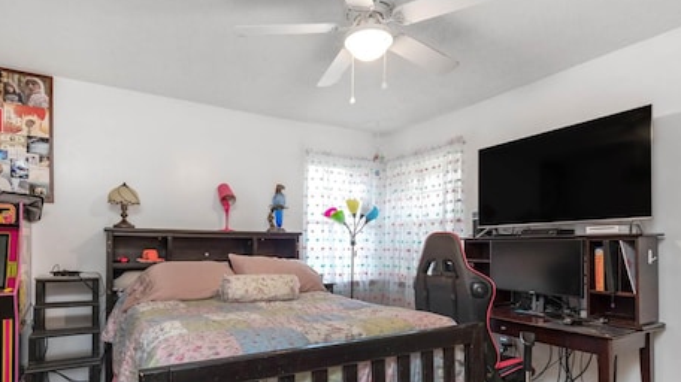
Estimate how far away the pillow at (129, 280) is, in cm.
306.2
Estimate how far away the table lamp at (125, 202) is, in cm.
313.3
